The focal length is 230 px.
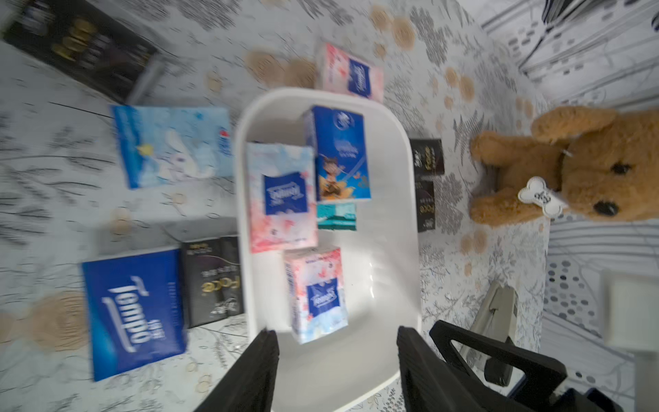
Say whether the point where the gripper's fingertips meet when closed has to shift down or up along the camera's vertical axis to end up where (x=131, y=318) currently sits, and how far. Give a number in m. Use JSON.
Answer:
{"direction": "down", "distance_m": 0.018}

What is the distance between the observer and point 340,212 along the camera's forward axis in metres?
0.227

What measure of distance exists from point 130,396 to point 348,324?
0.195 metres

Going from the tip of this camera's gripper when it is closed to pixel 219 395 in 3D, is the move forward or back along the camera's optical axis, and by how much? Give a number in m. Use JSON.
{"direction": "back", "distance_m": 0.034}

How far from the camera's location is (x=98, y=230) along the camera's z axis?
0.551 ft

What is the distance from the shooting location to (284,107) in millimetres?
180

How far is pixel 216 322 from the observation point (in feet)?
0.669

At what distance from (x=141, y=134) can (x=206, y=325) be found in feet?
0.492

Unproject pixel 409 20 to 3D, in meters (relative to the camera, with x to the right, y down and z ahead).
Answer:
(0.106, -0.241, 0.320)

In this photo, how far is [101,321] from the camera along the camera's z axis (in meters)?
0.147

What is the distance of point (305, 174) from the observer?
0.178 meters

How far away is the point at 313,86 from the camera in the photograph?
0.822ft

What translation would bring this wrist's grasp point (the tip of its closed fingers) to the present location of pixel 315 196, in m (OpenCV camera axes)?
(-0.014, -0.058, 0.090)

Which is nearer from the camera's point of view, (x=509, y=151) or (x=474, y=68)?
(x=509, y=151)

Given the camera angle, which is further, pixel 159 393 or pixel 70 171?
pixel 159 393

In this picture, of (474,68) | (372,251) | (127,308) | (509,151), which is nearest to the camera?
(127,308)

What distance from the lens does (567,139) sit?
0.959 ft

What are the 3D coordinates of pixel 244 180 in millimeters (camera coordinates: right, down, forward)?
(-60, -17, 155)

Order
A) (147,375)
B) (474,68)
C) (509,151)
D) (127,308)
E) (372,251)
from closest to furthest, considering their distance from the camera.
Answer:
(127,308) < (147,375) < (372,251) < (509,151) < (474,68)

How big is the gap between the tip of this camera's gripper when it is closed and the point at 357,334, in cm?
19.7

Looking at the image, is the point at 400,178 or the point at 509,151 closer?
the point at 400,178

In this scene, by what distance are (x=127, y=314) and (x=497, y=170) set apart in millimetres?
531

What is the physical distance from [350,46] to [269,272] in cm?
25.5

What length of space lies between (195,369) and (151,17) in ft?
0.889

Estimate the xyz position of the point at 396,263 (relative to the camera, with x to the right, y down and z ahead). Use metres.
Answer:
(0.069, 0.058, 0.253)

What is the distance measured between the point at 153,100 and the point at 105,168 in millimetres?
60

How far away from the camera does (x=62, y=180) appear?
159 millimetres
